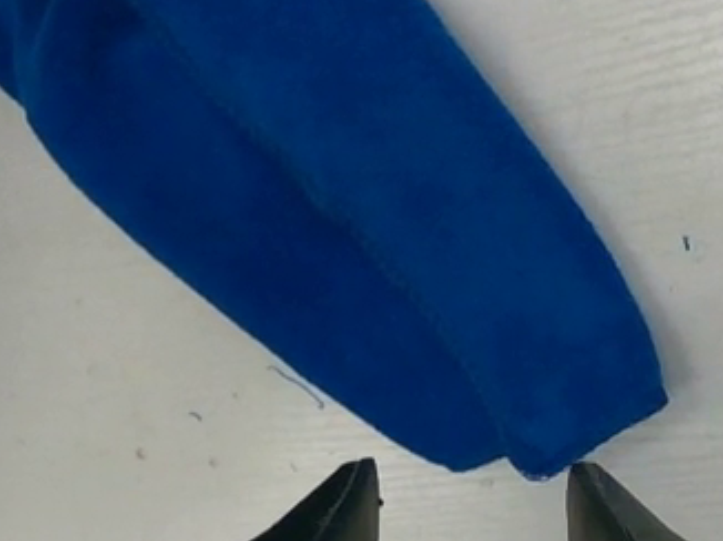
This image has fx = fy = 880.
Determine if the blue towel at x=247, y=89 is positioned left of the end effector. yes
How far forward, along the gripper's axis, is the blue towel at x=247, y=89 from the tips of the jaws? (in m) I'd say 0.146 m.
